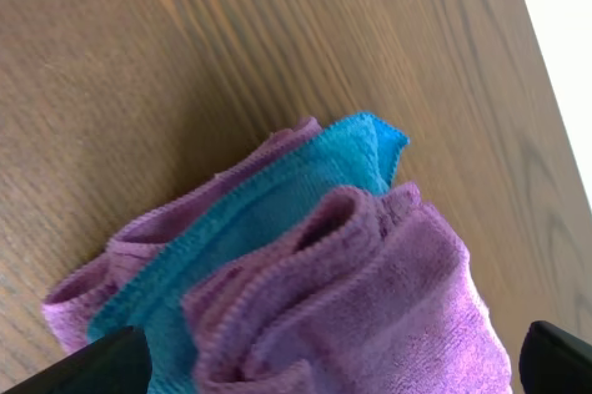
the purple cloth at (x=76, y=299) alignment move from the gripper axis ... left 3.4 inches and down 0.8 inches
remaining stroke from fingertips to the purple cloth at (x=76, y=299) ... 1.6 inches
